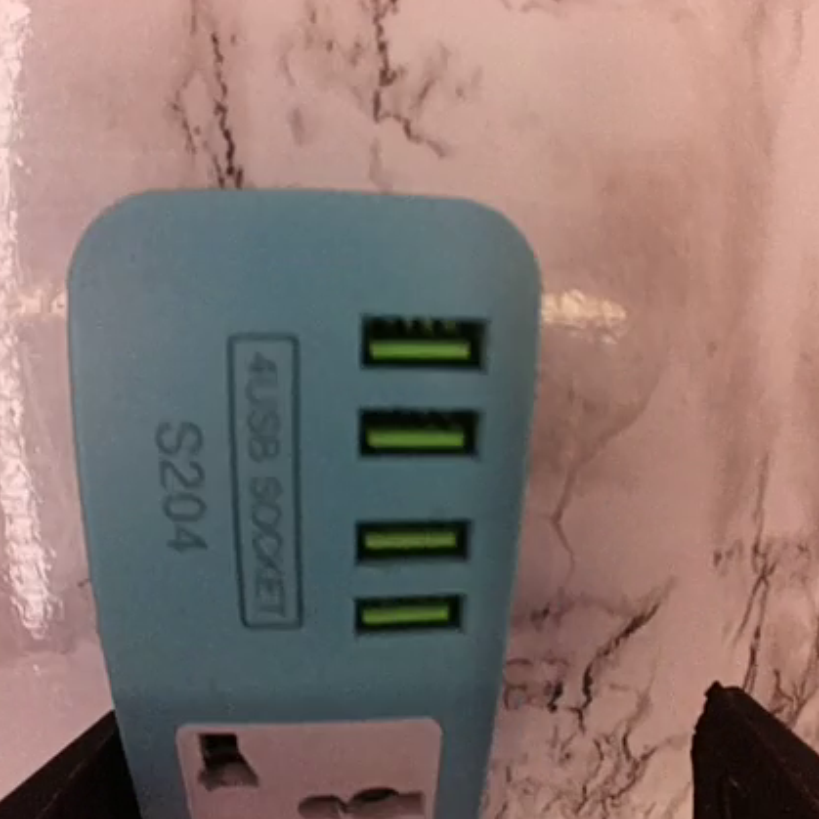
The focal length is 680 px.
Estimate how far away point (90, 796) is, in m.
0.07
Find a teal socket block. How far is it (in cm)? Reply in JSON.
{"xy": [298, 534], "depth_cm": 6.5}
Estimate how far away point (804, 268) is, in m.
0.11
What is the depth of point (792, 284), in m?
0.11
